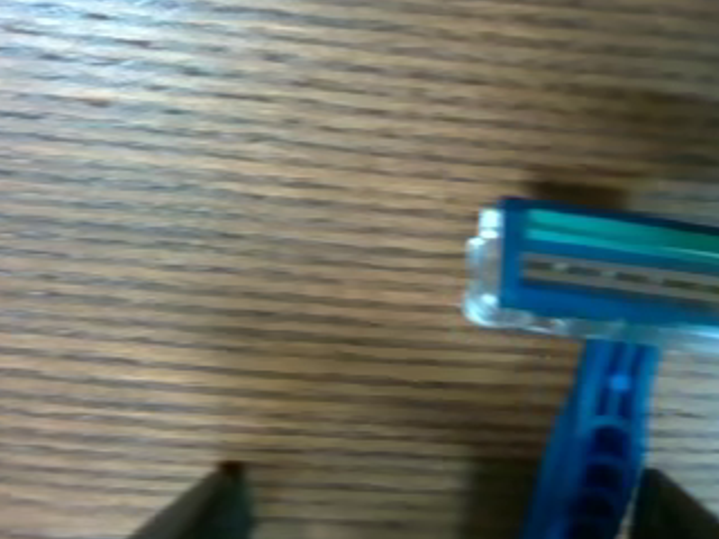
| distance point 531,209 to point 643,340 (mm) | 16 |
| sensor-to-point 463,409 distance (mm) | 95 |
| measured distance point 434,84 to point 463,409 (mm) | 42 |
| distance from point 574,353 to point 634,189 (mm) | 23 |
